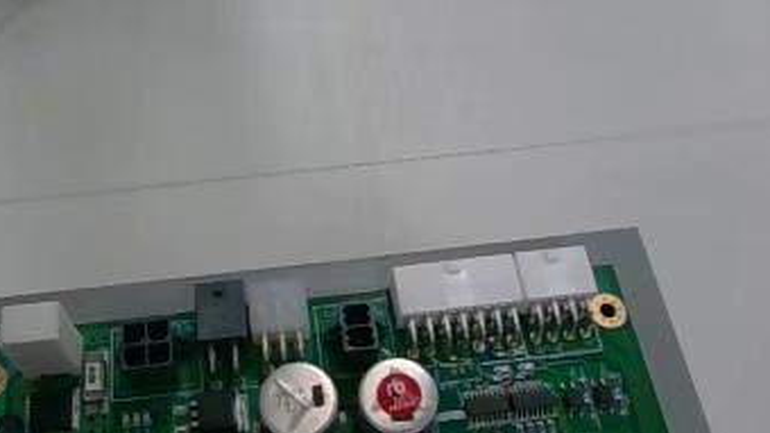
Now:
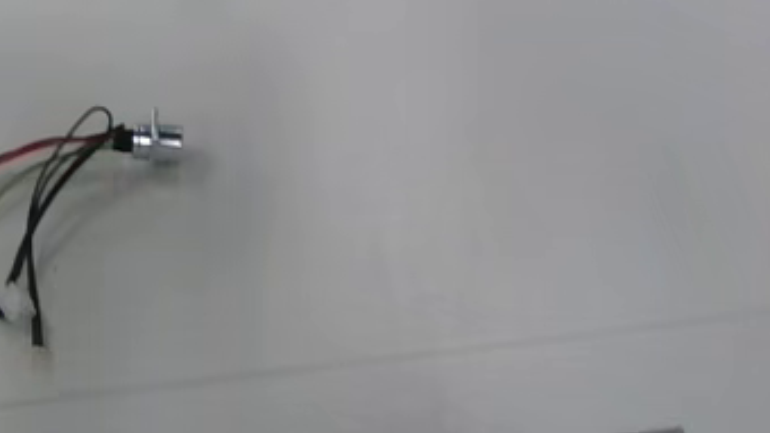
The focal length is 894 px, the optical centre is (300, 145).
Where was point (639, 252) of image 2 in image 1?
[590, 65]
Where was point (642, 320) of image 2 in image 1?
[588, 133]
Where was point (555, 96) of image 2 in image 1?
out of view
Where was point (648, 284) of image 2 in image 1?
[597, 97]
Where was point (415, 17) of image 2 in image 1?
out of view
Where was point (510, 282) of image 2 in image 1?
[457, 92]
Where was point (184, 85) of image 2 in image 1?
out of view
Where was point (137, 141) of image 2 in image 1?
out of view
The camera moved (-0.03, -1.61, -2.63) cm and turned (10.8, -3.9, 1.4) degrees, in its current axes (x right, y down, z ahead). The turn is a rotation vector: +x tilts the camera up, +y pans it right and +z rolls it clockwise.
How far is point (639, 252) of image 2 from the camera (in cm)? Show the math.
Same point in image 1: (590, 65)
Lens distortion: small
Without the rotation = (590, 65) rotated by (-10.8, 3.9, -1.4) degrees = (659, 226)
Shift in y = 226 - 252 = -26 px
Pixels from centre = 226 - 145 = 81 px
Depth = (focal length * move down - pixels from centre * move ahead) / shift = (894 * (-1.61) - 81 * (-2.63)) / (-26) = (-1439.34 - (-213.03)) / (-26) = -1226.31 / (-26) = 47.2 cm
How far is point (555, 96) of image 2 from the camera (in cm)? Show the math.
Same point in image 1: out of view, so can't triangulate
Estimated depth ≈ 56.6 cm
